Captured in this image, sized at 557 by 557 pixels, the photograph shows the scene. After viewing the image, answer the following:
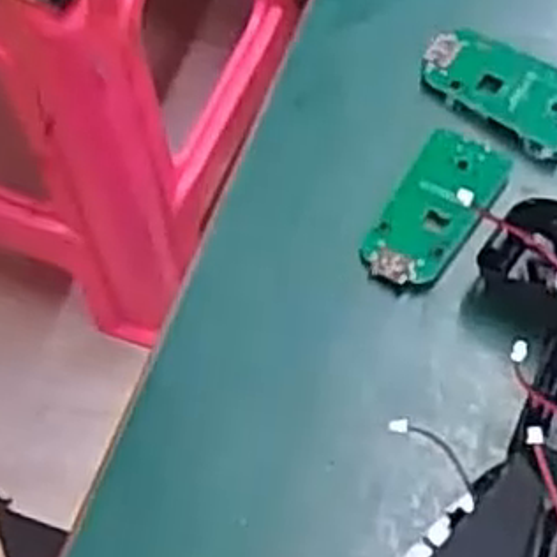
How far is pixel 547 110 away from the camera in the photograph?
434mm

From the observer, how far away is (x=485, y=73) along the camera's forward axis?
1.457ft

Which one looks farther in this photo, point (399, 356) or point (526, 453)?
point (399, 356)

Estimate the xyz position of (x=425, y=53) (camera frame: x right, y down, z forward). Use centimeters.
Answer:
(5.5, -8.4, 44.8)

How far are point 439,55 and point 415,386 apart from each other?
0.127 m

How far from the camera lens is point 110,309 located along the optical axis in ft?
3.922

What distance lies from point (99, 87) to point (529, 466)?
605mm

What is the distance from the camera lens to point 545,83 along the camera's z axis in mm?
439

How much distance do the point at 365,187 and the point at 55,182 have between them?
0.645m

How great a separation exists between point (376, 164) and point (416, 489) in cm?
11.7

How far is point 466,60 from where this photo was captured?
1.466ft

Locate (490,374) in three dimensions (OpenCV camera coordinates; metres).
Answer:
(0.071, 0.032, 0.403)

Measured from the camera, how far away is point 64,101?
0.903m

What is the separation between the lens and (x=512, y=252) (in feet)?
1.339

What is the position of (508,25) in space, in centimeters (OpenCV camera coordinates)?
(8.8, -9.7, 45.8)

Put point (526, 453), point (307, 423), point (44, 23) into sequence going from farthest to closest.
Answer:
point (44, 23)
point (307, 423)
point (526, 453)

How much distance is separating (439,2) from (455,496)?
193 millimetres

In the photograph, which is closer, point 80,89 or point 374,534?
point 374,534

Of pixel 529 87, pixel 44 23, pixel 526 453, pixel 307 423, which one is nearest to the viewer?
pixel 526 453

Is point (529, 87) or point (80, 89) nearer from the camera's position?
point (529, 87)

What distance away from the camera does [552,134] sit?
433 millimetres

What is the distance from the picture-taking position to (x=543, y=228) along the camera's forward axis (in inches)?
16.22

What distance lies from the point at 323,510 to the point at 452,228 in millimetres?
108
